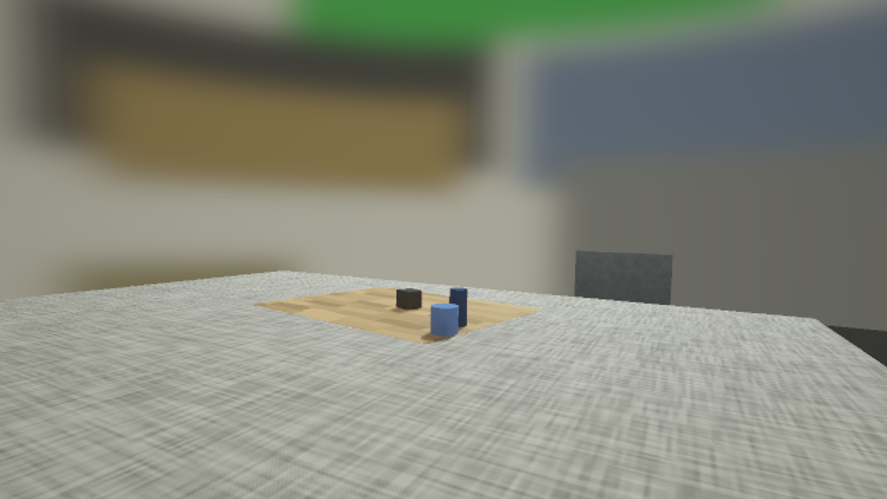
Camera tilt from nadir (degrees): 87
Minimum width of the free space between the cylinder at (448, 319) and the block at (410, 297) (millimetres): 121
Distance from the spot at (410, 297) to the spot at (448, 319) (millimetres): 154
